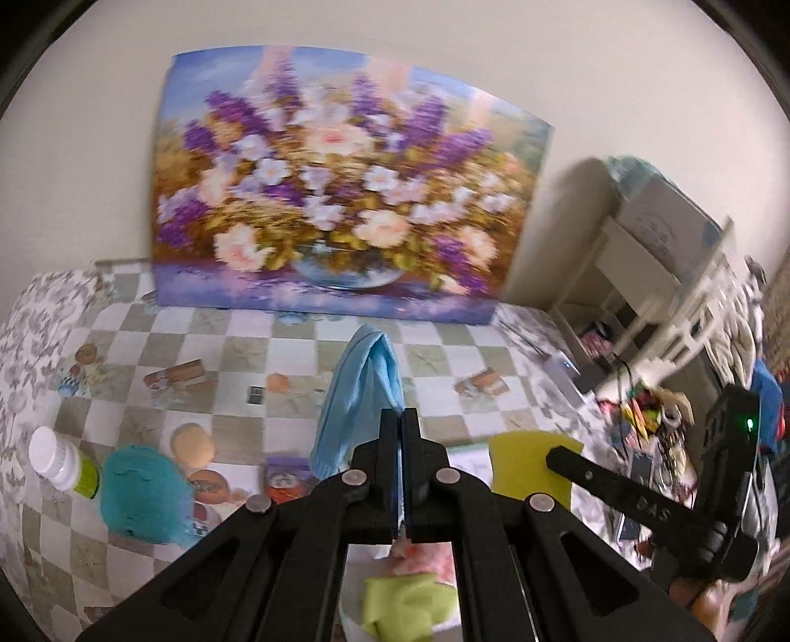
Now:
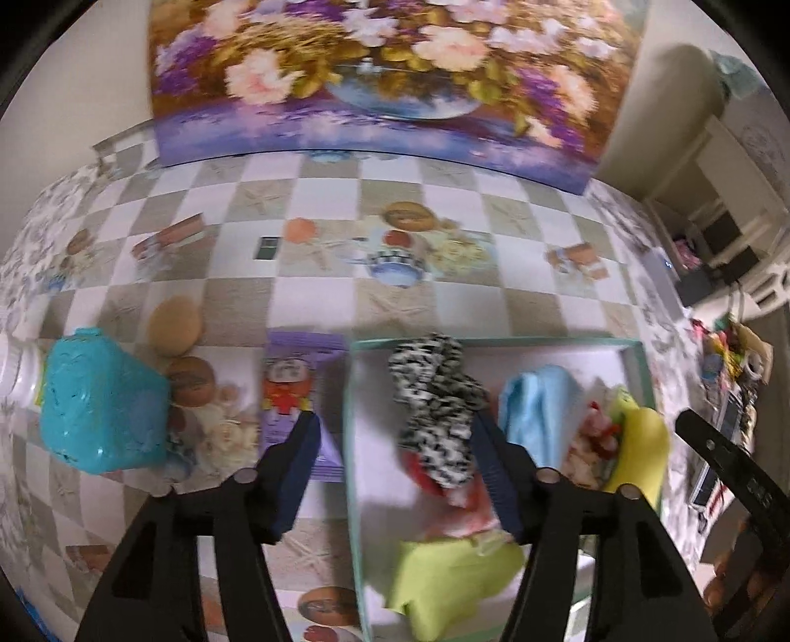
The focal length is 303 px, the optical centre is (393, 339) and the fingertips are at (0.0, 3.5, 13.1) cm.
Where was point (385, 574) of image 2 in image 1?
[357, 606]
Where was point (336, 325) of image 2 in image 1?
[311, 451]
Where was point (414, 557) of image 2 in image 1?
[375, 589]
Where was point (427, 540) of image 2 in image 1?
[383, 577]
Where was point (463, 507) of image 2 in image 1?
[404, 556]
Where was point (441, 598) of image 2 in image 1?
[402, 624]
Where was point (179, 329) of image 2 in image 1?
[196, 449]
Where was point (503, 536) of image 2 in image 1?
[439, 577]
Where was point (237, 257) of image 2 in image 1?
[234, 400]
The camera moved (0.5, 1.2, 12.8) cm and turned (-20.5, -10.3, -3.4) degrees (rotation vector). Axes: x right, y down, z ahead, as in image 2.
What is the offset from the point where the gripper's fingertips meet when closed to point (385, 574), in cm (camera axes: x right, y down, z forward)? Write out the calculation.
Same point in image 1: (357, 606)
Lens distortion: too large to triangulate
Depth ≈ 16.6 cm
Right of the camera ≈ -0.6 cm
Down from the camera ≈ 16.5 cm
Offset = (right, down, depth) − fingertips = (-0.6, 16.5, 16.6) − (0.0, 3.5, 13.1) = (-0.6, 13.0, 3.5) cm
Would the fingertips close on that exact spot? no
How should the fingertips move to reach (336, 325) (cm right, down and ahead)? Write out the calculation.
Same point in image 1: (311, 451)
Lens distortion: too large to triangulate
Depth ≈ 22.8 cm
Right of the camera = (x − centre x) × depth ÷ focal length = (336 − 393) × 22.8 ÷ 303 = -4.3 cm
Down from the camera = (y − centre y) × depth ÷ focal length = (325 − 339) × 22.8 ÷ 303 = -1.1 cm
Offset = (right, down, depth) − fingertips = (-4.3, -1.1, 22.8) − (0.0, 3.5, 13.1) = (-4.3, -4.6, 9.7) cm
Would the fingertips close on that exact spot? no
